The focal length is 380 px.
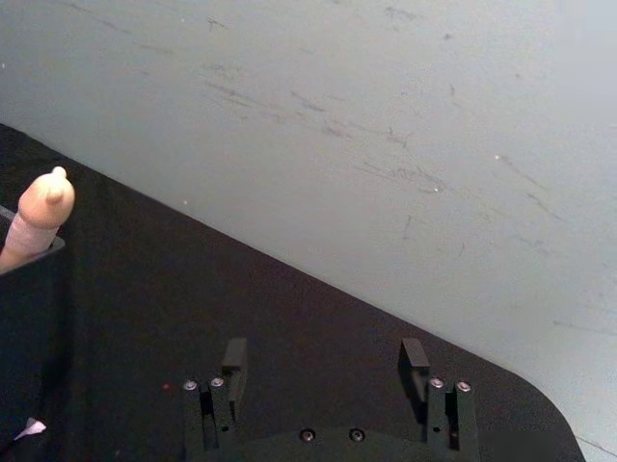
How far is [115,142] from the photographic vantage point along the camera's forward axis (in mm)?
475

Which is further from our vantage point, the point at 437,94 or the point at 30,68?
the point at 30,68

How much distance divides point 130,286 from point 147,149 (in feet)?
0.663

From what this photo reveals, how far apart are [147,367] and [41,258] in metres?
0.154

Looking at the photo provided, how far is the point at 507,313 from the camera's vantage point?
1.348 ft

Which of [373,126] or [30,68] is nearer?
[373,126]

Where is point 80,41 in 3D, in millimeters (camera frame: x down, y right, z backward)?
(-221, -263, -438)

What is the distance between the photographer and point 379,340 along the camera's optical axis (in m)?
0.390

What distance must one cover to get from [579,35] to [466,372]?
0.324 m

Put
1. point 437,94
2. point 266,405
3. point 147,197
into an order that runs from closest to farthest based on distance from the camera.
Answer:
point 266,405 → point 437,94 → point 147,197

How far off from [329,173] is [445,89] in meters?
0.140

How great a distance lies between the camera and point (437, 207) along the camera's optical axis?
391 millimetres

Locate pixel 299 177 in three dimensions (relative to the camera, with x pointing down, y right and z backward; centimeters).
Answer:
(-6.0, -0.8, -42.2)

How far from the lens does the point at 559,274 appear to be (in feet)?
1.249

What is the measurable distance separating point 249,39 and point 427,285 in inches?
12.74

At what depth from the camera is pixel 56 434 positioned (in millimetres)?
227

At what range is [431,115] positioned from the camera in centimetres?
36.1

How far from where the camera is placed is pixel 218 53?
0.398 m

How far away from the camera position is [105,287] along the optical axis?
1.064 ft

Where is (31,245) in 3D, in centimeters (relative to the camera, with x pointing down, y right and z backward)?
(0.6, -11.0, -15.0)

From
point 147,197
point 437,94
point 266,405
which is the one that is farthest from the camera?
point 147,197

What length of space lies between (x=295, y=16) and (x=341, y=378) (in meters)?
0.341

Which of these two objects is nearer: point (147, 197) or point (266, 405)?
point (266, 405)
